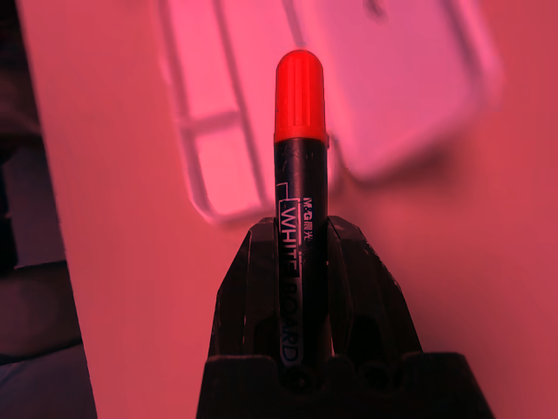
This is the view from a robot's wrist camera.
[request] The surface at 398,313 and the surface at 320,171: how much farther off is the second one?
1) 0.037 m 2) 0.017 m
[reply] 1) 0.037 m
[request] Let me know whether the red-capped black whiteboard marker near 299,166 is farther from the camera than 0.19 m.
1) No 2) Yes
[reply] 1) No
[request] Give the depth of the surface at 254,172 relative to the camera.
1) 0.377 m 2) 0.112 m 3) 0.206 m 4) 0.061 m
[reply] 3) 0.206 m
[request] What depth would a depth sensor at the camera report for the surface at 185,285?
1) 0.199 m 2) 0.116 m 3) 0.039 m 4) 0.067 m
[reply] 1) 0.199 m
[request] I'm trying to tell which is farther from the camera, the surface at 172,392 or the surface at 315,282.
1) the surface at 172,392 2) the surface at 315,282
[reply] 1) the surface at 172,392
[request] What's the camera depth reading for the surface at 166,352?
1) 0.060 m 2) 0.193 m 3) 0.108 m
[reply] 2) 0.193 m
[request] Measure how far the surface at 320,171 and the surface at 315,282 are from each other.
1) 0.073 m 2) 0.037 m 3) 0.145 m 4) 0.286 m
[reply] 2) 0.037 m
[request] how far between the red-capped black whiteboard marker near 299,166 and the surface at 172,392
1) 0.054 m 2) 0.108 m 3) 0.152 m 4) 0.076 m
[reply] 3) 0.152 m
